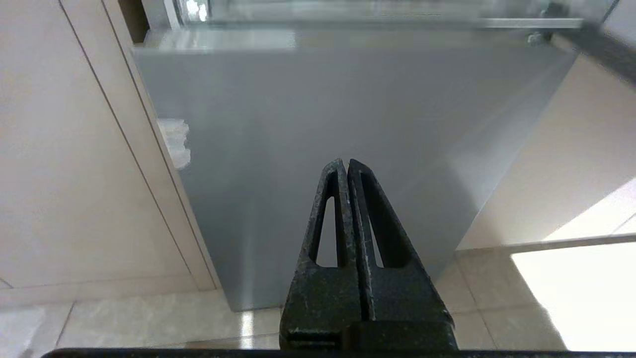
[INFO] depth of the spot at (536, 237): 1002 mm
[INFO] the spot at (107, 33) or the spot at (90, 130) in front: the spot at (107, 33)
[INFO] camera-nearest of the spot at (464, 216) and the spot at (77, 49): the spot at (77, 49)
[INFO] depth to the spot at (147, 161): 637 mm
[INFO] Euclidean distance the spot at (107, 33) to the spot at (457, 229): 780 mm
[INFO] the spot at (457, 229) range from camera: 760 mm
